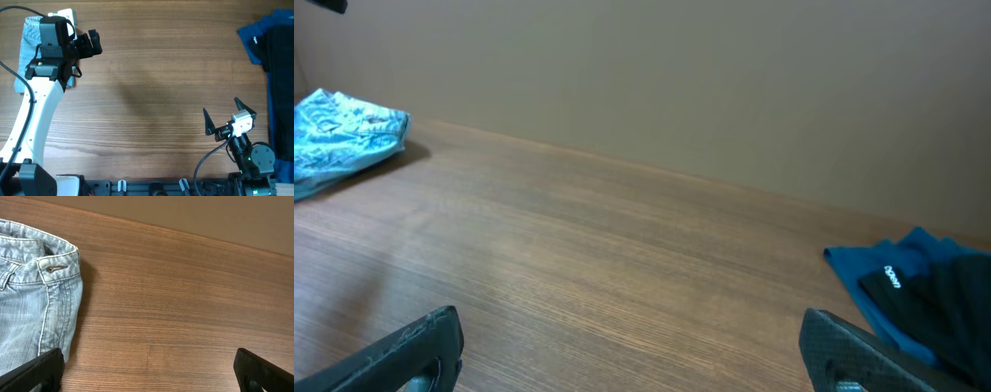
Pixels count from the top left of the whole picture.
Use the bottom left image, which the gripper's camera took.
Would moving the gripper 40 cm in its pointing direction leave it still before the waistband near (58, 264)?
No.

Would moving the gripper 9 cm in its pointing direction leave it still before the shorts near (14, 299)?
Yes.

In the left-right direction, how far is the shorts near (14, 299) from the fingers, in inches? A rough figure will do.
Roughly 8 in left.

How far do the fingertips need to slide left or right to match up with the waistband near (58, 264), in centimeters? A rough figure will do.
About 14 cm left, I think.

